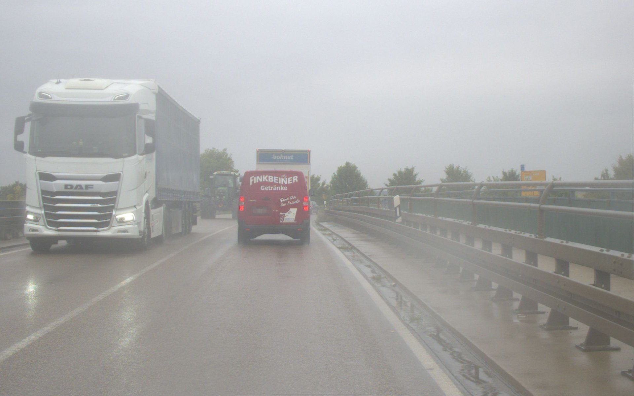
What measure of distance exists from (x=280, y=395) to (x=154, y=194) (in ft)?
57.9

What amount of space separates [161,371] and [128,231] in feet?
52.6

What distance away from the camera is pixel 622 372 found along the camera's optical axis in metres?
8.37

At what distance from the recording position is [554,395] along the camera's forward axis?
7.49m

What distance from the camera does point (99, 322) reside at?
11629 millimetres

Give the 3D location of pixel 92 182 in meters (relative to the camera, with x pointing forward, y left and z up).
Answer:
(24.54, 4.81, 0.24)

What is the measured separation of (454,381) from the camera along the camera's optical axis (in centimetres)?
868

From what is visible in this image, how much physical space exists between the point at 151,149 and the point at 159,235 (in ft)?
7.05

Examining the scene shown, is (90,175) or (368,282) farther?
(90,175)

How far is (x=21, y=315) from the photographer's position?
12.4 metres

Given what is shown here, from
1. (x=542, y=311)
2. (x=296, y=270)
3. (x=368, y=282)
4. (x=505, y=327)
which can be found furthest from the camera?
(x=296, y=270)

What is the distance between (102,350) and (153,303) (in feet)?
11.9

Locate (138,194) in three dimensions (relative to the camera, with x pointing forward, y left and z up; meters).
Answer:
(24.59, 3.84, 0.00)

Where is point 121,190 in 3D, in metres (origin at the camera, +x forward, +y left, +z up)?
(24.50, 4.19, 0.06)

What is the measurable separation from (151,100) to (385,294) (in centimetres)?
1166

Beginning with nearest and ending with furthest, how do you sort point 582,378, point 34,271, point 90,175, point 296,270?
1. point 582,378
2. point 34,271
3. point 90,175
4. point 296,270

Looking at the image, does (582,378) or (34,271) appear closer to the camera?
(582,378)

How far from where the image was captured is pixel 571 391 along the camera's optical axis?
760 cm

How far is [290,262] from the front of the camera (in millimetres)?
27805

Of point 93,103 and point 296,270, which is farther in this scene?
point 296,270

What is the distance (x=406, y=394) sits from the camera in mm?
7879

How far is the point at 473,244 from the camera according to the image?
1594 cm

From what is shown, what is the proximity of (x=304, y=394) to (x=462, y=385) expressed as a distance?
1181 mm
